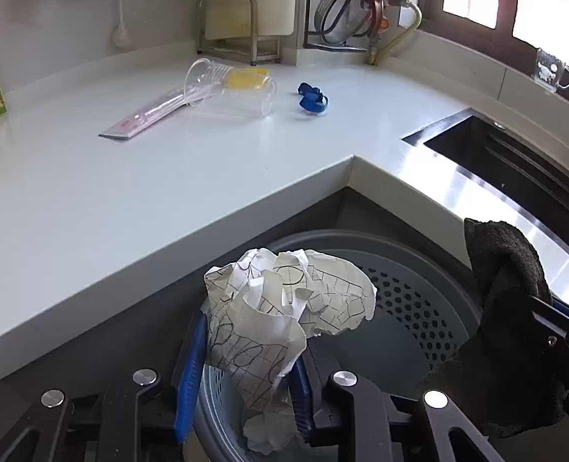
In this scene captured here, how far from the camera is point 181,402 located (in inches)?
2.71

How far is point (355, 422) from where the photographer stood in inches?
2.43

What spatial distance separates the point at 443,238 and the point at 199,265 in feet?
0.709

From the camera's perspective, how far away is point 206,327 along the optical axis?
0.103 m

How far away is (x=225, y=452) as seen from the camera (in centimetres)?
15.0

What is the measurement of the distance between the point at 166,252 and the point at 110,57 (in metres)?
0.614

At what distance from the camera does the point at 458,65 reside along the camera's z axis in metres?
0.615

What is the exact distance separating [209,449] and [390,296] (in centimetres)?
25.1

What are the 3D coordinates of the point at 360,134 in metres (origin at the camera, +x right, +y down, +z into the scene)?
(0.090, -0.113, 0.341)

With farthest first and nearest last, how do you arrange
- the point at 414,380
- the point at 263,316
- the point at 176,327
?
1. the point at 414,380
2. the point at 176,327
3. the point at 263,316

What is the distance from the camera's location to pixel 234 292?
96 millimetres

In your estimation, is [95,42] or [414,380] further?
[95,42]

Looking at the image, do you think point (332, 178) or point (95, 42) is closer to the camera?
point (332, 178)

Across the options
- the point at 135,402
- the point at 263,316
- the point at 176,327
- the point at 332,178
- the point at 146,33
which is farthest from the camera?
the point at 146,33

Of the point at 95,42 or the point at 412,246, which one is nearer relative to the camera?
the point at 412,246

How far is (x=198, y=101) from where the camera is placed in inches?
14.49

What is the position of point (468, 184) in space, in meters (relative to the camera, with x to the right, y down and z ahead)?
(0.203, -0.051, 0.290)

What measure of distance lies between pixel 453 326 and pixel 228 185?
0.256m

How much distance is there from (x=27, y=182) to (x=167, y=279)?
7.36 inches

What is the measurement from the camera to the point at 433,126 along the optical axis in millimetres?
414

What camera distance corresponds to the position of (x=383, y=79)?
61.9 cm

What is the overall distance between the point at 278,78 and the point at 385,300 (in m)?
0.404

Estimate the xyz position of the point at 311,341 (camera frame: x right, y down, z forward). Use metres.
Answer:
(0.010, 0.037, 0.098)
